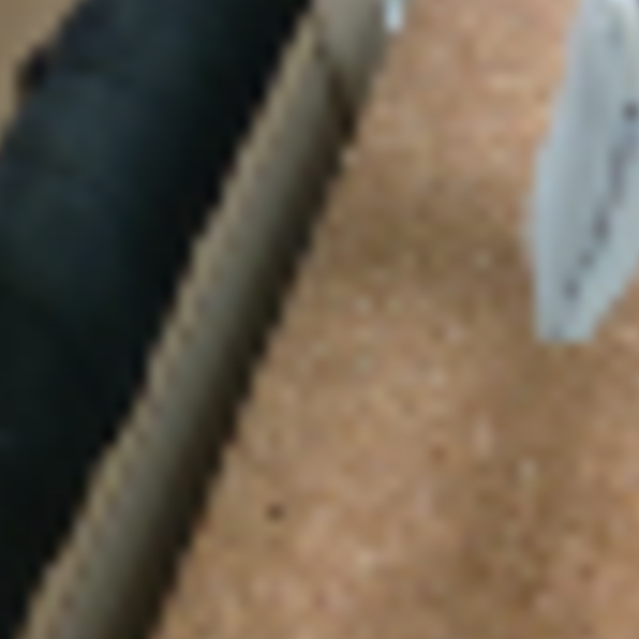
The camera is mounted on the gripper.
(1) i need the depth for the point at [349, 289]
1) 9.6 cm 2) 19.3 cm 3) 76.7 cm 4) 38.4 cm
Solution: 4) 38.4 cm
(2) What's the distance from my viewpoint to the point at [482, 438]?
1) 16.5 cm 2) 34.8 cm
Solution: 2) 34.8 cm
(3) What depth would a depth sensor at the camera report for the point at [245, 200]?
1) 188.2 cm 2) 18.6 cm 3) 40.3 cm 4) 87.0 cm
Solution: 3) 40.3 cm
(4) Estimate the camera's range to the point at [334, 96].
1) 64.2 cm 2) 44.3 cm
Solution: 2) 44.3 cm
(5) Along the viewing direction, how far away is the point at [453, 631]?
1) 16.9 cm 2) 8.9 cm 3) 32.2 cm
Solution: 3) 32.2 cm
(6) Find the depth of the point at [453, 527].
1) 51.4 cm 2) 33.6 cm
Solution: 2) 33.6 cm
